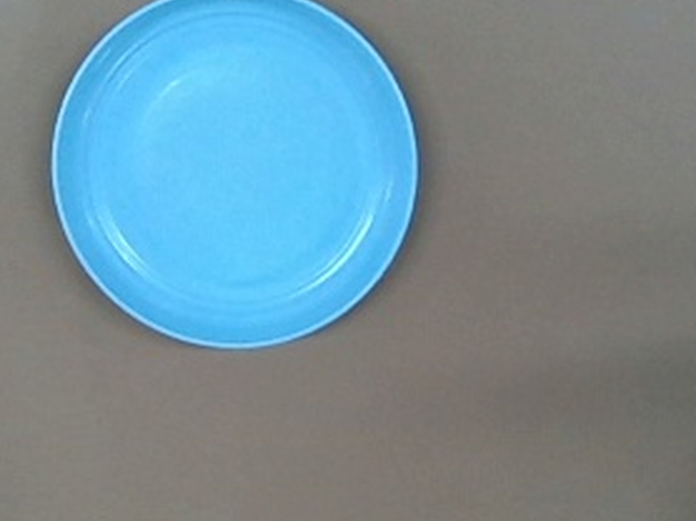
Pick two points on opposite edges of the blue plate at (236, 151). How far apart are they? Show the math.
Physical size: about 20.1 cm
Edge pixels: (53, 166), (416, 166)
Apparent size = 416 - 53 = 363 px
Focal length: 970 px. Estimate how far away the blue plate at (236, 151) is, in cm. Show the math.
Depth = focal length * physical size / apparent size = 970 * 20.1 / 363 = 53.7 cm
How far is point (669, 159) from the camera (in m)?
0.553
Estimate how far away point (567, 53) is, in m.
0.539
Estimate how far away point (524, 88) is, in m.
0.543
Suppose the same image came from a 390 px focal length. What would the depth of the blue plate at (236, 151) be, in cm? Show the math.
Depth = focal length * physical size / apparent size = 390 * 20.1 / 363 = 21.6 cm
